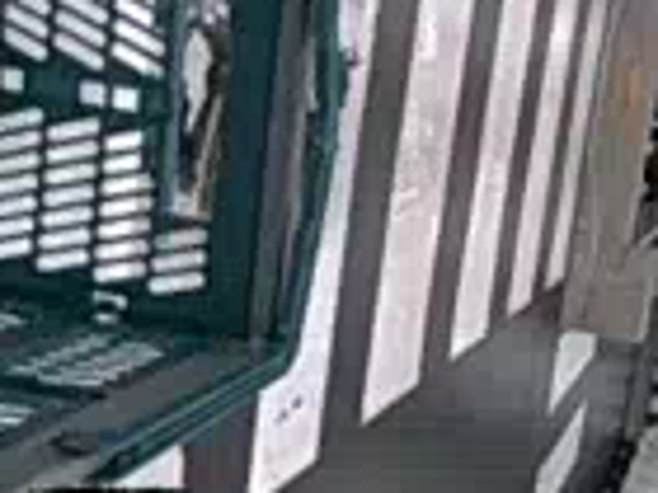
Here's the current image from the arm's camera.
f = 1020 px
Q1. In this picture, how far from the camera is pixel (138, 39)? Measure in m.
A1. 0.438 m.

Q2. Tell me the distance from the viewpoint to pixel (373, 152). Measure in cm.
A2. 297.8 cm.

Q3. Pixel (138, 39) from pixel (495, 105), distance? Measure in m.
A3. 3.756 m.

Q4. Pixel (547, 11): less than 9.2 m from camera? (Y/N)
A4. Y.

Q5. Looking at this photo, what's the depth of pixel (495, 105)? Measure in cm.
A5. 408.6 cm.

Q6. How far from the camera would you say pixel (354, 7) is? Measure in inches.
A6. 105.1 in.

